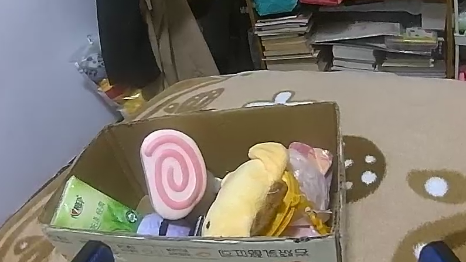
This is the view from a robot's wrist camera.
Suppose a fan blew on the green tissue pack from the side that faces the centre of the picture. Which way would it get pushed, right or left?
left
If a crop box centered on the yellow plush dog were slid until it was centered on the green tissue pack, would it slide left or right?
left
